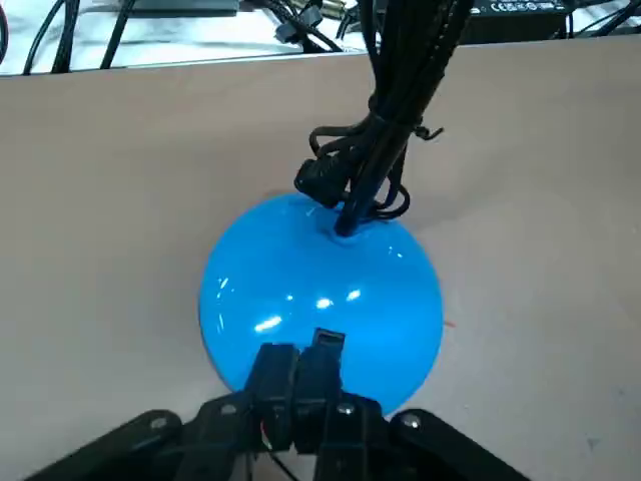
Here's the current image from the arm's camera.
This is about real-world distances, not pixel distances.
(1) Now find how far the spot at pixel (515, 280) is from the spot at pixel (193, 324). Reply in plain English.
Solution: Estimated: 0.206 m.
(2) Quick one: depth of the spot at pixel (35, 78)? Reply in plain English.
Solution: The camera is 0.258 m from the spot at pixel (35, 78).
(3) Please determine whether the spot at pixel (470, 465) is closer to the camera than the spot at pixel (515, 280).
Solution: Yes
(4) The spot at pixel (193, 324) is how far from the camera? Reply in plain English.
Solution: 0.208 m, roughly.
